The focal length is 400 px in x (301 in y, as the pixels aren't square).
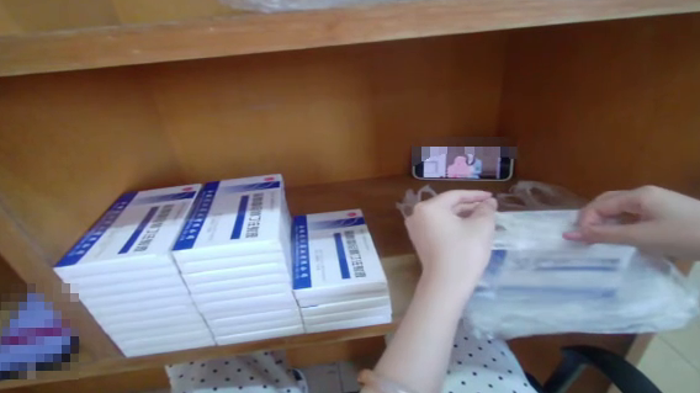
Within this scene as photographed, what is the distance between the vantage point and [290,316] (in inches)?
14.18

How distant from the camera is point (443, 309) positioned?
0.29m

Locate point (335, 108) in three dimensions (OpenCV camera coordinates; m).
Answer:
(-0.023, -0.179, 0.607)

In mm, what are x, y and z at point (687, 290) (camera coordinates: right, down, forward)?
(305, 112, 380)

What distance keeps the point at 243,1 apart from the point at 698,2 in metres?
0.29

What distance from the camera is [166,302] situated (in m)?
0.33

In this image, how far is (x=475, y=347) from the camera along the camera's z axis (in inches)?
20.04

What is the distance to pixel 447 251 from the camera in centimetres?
30.3

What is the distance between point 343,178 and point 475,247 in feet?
1.32

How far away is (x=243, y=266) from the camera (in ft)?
1.02

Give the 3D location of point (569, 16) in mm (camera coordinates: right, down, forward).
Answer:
(123, -133, 219)

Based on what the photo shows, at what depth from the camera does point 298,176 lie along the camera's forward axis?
67.2 centimetres

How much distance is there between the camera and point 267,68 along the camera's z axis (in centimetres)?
56.1

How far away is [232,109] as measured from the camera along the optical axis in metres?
0.58

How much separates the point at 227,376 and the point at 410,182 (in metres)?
0.43
